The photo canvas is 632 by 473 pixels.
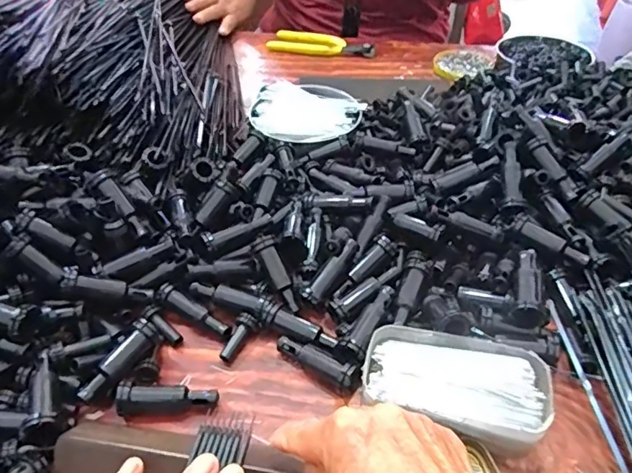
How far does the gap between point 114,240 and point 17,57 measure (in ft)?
0.776

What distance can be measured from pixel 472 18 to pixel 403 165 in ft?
4.874

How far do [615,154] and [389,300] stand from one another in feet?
0.876

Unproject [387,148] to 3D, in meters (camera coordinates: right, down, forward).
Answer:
(0.076, -0.093, 0.560)

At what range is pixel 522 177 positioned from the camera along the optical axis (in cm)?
47.7

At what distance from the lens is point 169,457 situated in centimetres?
31.9

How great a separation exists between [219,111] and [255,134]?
8.3cm

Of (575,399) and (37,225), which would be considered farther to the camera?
(37,225)

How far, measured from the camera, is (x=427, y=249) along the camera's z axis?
46.1 centimetres

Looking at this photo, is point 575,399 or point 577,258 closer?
point 575,399

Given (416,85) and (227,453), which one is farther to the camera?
(416,85)

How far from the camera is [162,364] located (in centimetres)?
40.3

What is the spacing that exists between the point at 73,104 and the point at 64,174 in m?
0.103

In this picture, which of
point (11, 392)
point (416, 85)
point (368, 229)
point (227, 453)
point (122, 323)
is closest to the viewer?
point (227, 453)

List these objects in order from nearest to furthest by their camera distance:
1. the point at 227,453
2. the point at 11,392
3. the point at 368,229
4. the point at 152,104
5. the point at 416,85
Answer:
the point at 227,453 < the point at 11,392 < the point at 368,229 < the point at 152,104 < the point at 416,85

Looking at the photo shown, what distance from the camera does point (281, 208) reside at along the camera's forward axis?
0.510 m

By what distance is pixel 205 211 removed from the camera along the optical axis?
0.469 meters

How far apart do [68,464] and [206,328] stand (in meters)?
0.129

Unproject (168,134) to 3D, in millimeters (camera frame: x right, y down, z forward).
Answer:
(-150, -104, 538)

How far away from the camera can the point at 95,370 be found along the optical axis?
365mm

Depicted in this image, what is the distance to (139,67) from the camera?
61.2 cm

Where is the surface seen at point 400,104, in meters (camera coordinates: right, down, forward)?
(0.100, -0.157, 0.626)

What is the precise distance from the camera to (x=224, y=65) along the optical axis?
74.5 cm
